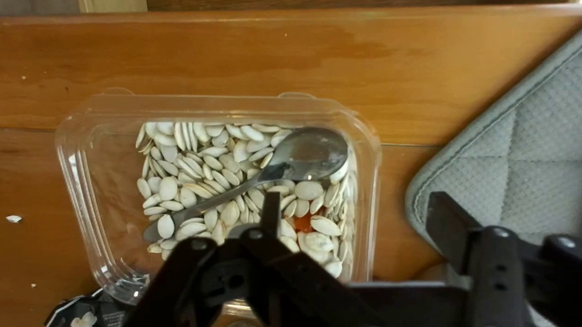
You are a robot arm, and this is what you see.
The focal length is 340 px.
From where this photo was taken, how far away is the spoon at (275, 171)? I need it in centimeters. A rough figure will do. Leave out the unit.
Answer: 21
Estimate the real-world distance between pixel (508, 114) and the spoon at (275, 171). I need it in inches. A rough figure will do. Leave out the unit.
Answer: 6
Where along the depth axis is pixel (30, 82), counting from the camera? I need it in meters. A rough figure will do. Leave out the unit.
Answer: 0.26
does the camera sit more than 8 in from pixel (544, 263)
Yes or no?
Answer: No.
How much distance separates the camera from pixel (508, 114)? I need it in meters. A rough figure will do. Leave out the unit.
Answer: 0.20
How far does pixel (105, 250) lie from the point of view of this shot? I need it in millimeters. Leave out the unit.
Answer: 232
